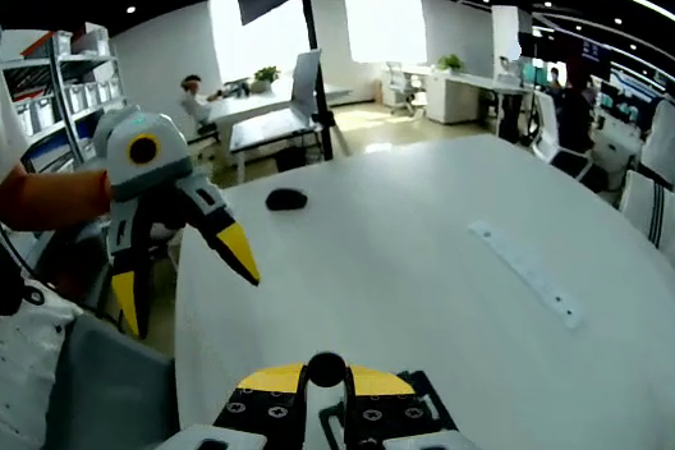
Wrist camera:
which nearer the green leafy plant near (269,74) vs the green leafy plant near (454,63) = the green leafy plant near (269,74)
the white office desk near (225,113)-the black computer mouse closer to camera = the black computer mouse
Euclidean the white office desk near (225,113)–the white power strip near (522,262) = 218.5 centimeters
